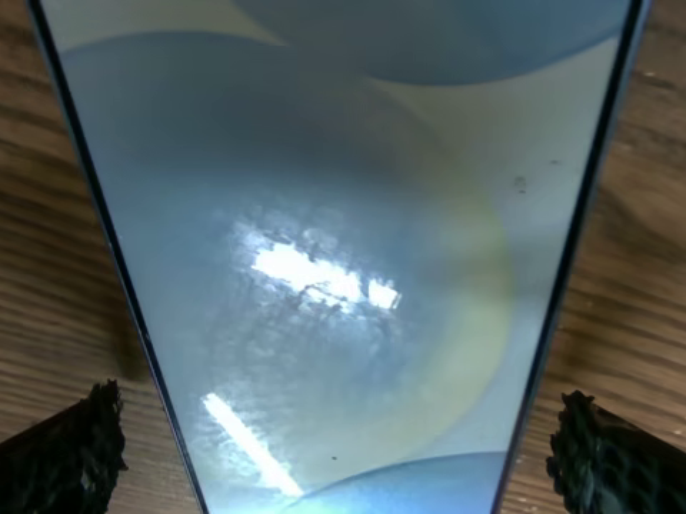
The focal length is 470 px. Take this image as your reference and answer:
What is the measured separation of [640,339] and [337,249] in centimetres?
6.8

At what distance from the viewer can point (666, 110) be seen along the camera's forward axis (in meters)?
0.070

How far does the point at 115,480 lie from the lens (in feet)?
0.308

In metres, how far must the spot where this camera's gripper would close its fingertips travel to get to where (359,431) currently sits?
0.008

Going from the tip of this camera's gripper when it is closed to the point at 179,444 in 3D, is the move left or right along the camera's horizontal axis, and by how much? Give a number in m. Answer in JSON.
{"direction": "left", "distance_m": 0.037}

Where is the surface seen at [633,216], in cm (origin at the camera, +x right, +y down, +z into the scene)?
(5.0, -0.7, 8.0)

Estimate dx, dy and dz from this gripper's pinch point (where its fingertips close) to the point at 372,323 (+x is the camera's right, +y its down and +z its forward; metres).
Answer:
(0.006, -0.022, -0.011)

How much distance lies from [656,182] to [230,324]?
7.8 centimetres

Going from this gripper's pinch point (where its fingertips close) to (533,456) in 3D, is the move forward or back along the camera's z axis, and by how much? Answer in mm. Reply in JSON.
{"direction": "forward", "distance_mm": 21}

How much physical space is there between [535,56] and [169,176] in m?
0.055

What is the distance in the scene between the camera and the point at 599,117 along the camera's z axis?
6.6cm

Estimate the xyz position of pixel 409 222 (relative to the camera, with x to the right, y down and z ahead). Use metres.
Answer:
(0.011, -0.006, 0.074)

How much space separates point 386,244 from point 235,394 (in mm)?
47

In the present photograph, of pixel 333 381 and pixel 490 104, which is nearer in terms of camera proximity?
pixel 490 104

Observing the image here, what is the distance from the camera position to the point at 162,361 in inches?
3.63

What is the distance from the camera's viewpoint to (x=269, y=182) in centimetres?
7.1

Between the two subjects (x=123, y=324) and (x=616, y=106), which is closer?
(x=616, y=106)

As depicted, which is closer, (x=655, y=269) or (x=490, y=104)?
(x=490, y=104)

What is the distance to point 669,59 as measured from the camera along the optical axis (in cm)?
6.6

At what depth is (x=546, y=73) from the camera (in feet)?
0.204

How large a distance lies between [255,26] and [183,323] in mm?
53

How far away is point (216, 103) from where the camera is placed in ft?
0.213

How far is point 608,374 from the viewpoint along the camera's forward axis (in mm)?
101

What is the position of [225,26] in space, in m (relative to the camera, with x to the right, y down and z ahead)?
(-0.015, -0.030, 0.060)

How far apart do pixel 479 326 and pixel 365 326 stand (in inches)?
0.82
